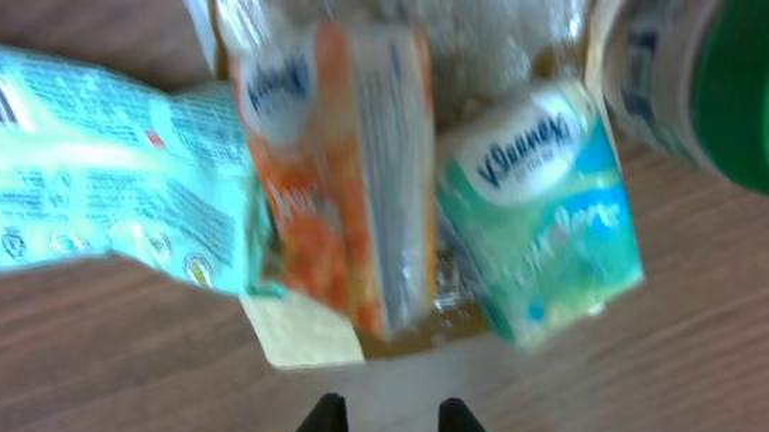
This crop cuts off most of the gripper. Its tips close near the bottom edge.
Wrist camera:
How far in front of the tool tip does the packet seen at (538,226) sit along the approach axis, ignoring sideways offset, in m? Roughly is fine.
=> 0.05
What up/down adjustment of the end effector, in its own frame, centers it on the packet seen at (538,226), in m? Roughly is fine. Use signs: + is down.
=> -0.02
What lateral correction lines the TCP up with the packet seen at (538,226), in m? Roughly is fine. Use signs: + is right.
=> 0.04
